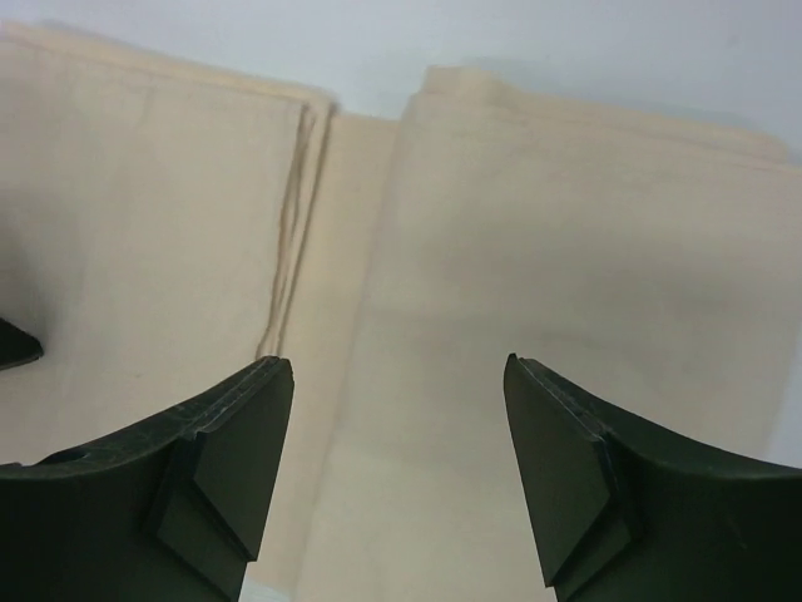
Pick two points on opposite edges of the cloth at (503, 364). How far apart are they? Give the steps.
Real size: about 24.5 cm
Edges: (357, 332), (772, 423)
Apparent size = sqrt((772 - 357)^2 + (423 - 332)^2) = 425 px
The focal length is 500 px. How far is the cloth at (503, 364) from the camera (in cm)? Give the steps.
Depth = focal length * real size / apparent size = 500 * 24.5 / 425 = 28.8 cm
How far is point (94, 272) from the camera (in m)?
0.327
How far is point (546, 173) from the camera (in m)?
0.284
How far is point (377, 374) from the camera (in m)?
0.307
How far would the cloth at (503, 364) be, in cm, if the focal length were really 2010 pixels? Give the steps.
Depth = focal length * real size / apparent size = 2010 * 24.5 / 425 = 115.9 cm
